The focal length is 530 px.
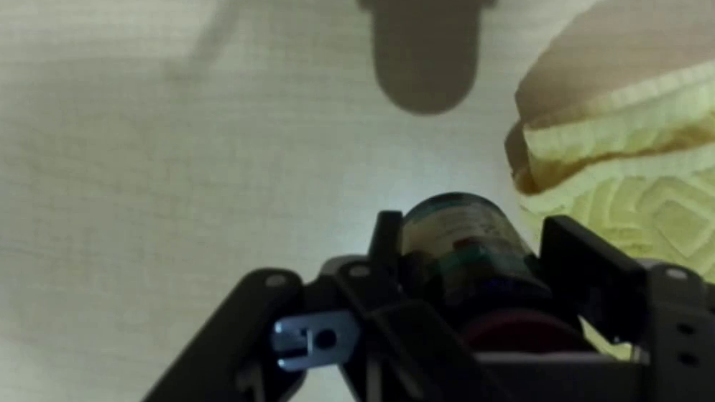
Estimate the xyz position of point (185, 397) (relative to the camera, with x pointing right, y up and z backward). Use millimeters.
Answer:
(-28, -32, -87)

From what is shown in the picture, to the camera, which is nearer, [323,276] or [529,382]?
[529,382]

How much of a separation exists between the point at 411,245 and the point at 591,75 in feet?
0.494

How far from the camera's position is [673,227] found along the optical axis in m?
0.216

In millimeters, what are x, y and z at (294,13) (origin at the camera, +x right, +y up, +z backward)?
(-29, 87, -243)

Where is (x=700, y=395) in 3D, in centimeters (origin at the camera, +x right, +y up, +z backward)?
(5.1, -2.9, -7.6)

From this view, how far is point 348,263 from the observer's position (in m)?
0.131

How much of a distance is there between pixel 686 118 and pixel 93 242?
0.963ft

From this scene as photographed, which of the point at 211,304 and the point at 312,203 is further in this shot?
the point at 211,304

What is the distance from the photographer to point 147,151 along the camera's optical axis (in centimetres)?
27.3

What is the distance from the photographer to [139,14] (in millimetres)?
247

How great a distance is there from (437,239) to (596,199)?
11.9cm

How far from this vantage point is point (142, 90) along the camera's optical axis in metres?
0.261

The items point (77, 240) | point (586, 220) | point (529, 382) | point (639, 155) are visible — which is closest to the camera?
point (529, 382)

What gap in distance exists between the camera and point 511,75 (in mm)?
248

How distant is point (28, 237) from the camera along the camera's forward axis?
11.66 inches

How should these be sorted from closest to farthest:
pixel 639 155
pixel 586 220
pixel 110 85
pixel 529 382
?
pixel 529 382 < pixel 639 155 < pixel 586 220 < pixel 110 85

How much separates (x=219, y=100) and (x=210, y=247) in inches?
3.24

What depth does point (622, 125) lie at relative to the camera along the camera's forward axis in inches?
8.23

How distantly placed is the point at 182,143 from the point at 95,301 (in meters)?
0.114

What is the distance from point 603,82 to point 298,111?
0.485 ft

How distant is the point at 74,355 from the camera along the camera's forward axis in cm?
32.7

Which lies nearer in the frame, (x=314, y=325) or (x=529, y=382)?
(x=529, y=382)
